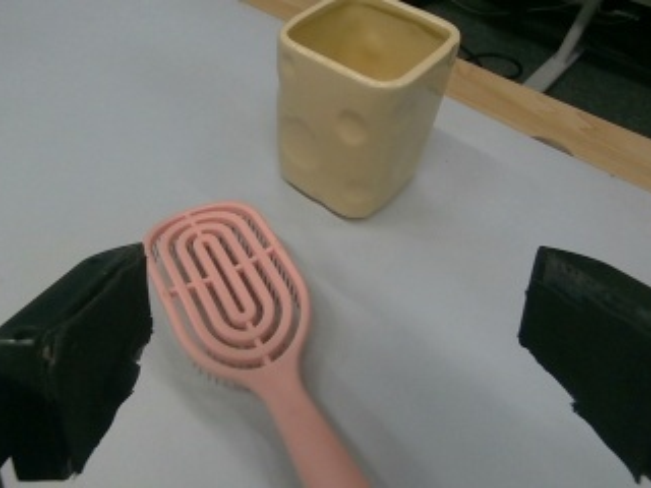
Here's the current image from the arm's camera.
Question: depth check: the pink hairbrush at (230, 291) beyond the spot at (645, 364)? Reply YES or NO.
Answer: YES.

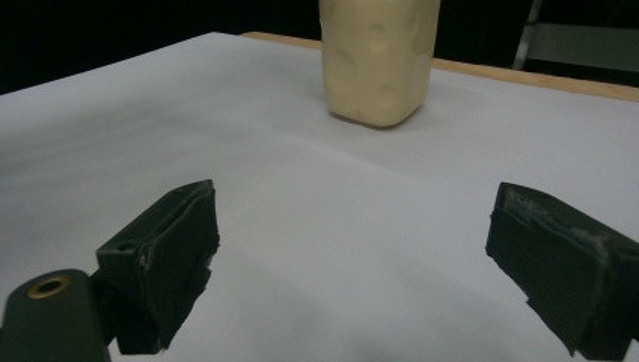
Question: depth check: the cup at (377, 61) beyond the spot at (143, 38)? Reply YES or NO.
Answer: NO.

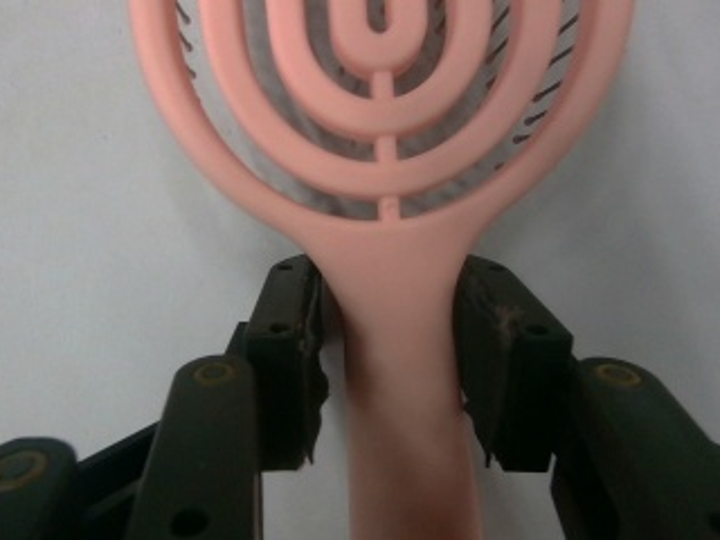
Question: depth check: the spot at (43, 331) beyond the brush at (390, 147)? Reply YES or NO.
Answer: YES.

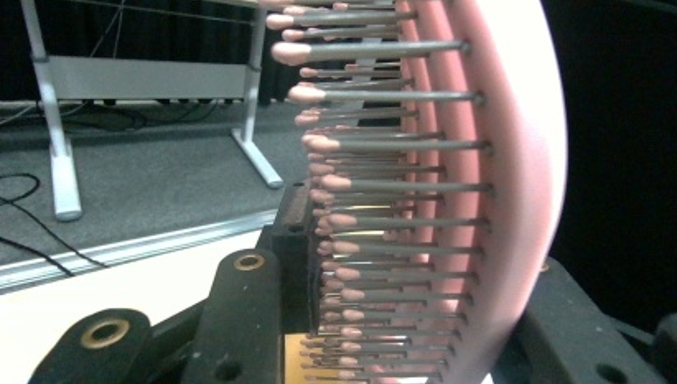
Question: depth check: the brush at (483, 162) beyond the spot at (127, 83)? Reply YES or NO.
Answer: NO.

